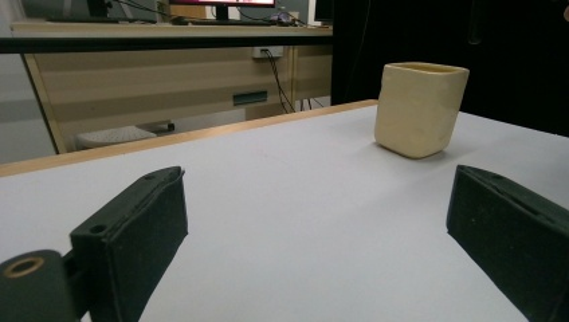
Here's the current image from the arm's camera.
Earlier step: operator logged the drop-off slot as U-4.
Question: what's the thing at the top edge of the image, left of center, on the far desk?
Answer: It's a monitor, only partly in view.

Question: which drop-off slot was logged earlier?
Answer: Slot U-4.

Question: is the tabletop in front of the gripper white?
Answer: Yes, it's white.

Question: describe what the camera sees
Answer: A cream-colored cup stands on a white tabletop between two dark gripper fingers, with a desk, cables and part of a monitor in the background.

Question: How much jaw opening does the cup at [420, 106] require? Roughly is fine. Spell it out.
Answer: ten centimetres

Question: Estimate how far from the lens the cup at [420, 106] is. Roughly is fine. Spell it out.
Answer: thirty-four centimetres

